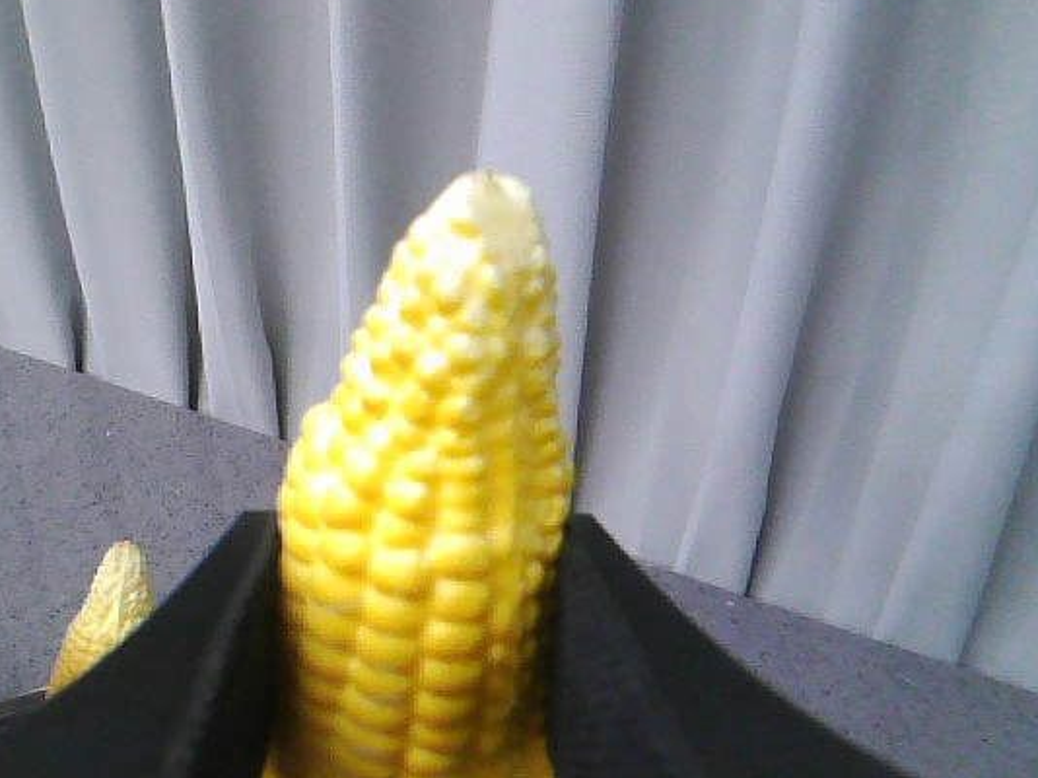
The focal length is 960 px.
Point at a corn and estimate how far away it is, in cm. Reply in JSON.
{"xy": [426, 489], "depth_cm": 9.4}
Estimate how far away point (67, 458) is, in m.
0.782
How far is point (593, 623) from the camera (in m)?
0.090
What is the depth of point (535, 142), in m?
0.566
